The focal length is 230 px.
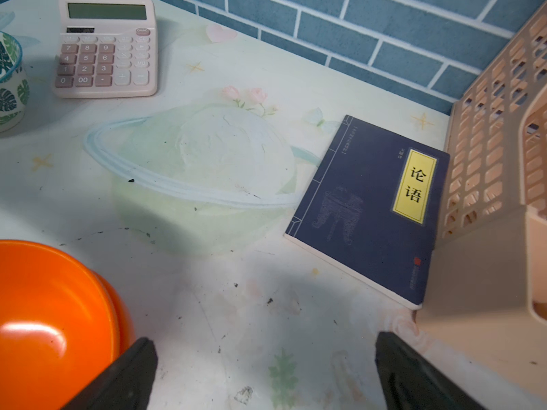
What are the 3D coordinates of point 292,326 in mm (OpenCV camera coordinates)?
(15, 94, 189)

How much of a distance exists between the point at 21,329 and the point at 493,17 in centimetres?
52.0

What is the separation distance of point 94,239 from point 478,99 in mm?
458

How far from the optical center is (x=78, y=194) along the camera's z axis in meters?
0.216

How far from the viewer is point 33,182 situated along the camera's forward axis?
216 mm

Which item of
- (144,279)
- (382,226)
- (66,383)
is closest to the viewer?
(66,383)

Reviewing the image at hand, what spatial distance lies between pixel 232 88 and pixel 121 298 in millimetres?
271

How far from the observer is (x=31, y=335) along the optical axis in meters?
0.133

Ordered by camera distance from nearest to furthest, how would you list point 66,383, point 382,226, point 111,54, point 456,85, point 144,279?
point 66,383, point 144,279, point 382,226, point 111,54, point 456,85

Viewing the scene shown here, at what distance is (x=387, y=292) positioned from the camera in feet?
0.694

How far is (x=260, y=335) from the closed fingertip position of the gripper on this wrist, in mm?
100

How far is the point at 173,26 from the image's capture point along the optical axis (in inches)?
14.77

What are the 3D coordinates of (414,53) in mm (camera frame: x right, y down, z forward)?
(199, -199, 346)

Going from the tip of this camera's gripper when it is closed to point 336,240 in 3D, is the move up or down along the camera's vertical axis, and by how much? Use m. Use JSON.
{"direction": "up", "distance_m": 0.022}

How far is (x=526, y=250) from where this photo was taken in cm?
14.3

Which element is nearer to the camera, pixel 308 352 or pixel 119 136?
pixel 308 352

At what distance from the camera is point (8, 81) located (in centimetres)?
20.8

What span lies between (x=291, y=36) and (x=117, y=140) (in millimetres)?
311

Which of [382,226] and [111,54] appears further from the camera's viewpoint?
[111,54]

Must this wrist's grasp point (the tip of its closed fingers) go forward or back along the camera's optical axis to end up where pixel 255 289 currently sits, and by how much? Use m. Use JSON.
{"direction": "forward", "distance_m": 0.105}

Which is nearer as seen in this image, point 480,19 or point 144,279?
point 144,279

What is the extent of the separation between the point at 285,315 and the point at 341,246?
0.261 feet

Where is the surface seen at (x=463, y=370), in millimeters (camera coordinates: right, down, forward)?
(154, 126, 193)

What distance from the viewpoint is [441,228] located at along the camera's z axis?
0.241m

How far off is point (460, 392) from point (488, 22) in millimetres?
399

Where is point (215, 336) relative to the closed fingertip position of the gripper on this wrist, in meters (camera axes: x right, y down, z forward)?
(-0.041, 0.044, 0.084)

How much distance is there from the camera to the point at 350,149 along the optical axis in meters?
0.285
